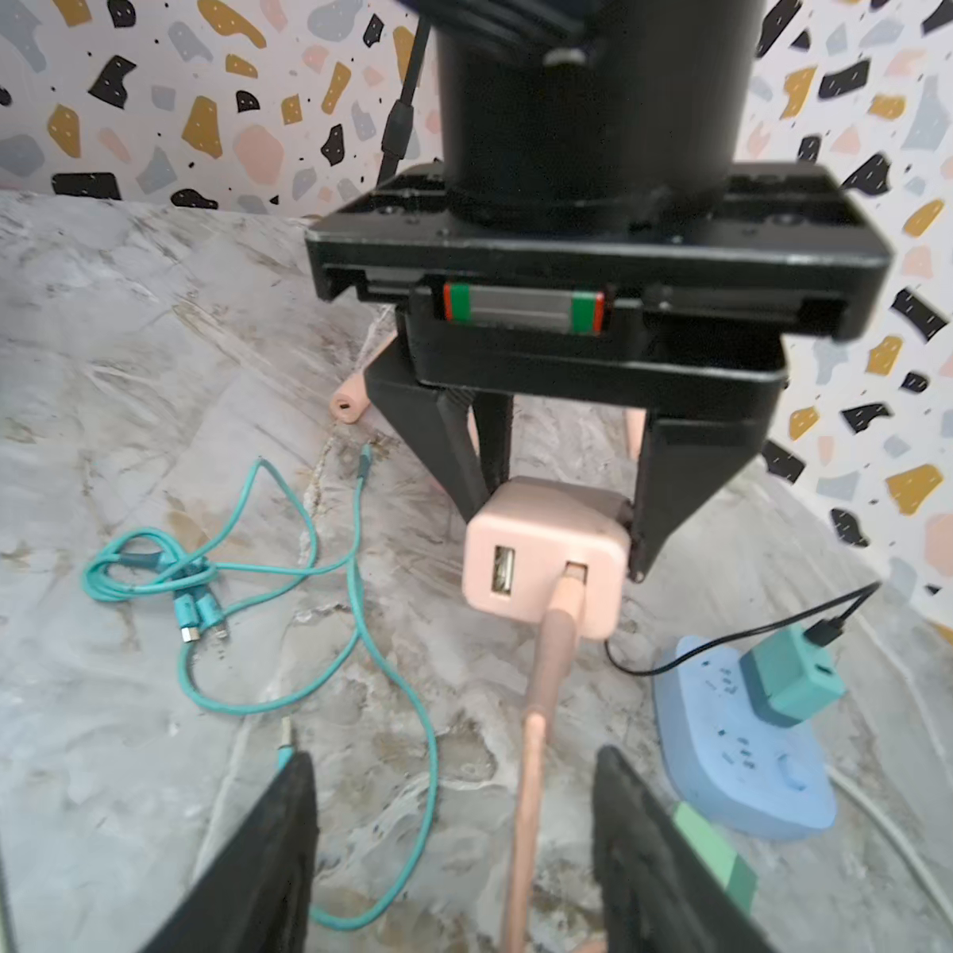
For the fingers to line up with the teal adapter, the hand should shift 19.0 cm right.
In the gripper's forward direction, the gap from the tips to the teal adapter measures 16.1 cm.
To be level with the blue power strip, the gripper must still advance 13.8 cm.
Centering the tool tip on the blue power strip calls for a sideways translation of 15.7 cm right.
